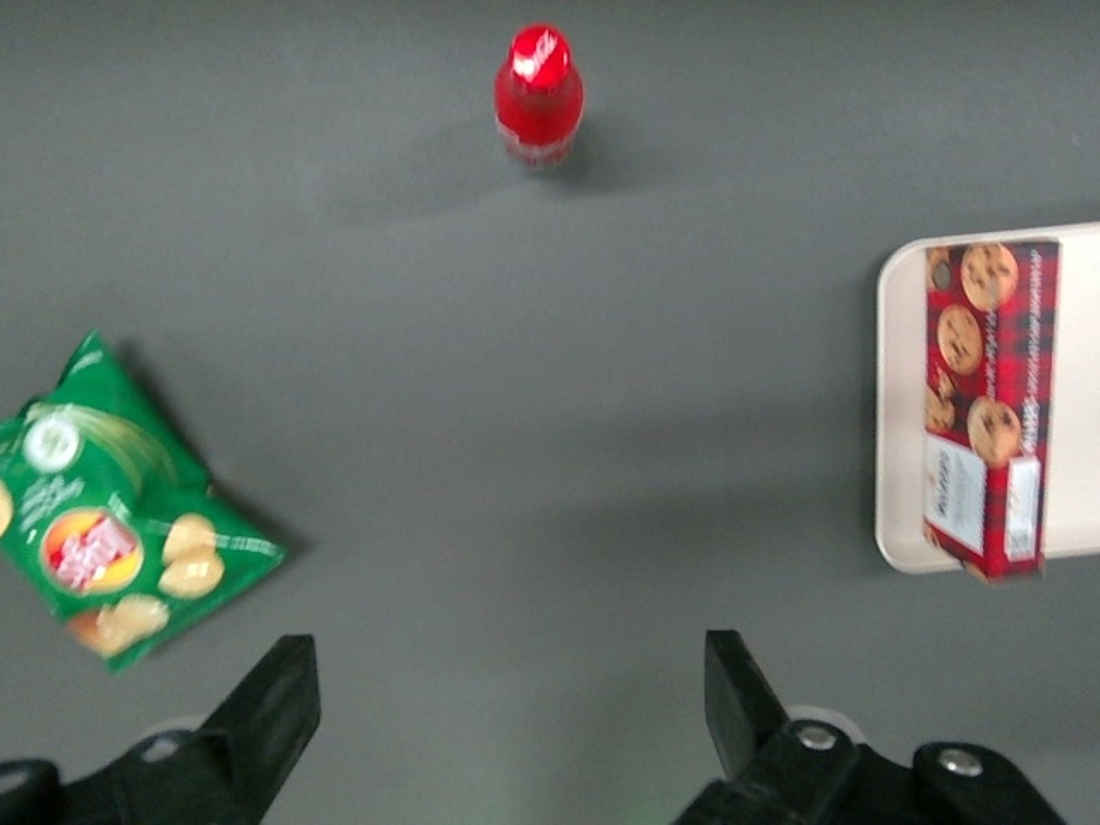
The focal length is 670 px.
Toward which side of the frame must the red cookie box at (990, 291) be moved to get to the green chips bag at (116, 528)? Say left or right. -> left
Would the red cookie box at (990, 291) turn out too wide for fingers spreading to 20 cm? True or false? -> false
